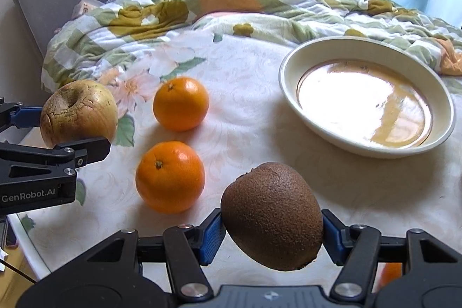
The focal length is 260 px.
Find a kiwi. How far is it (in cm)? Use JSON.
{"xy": [271, 212], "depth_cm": 10.7}
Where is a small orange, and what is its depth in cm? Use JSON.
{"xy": [170, 173], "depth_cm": 17.5}
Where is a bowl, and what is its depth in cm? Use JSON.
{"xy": [363, 94], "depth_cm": 27.6}
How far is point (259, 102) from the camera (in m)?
0.277
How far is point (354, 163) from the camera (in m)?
0.223
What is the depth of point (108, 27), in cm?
73.7
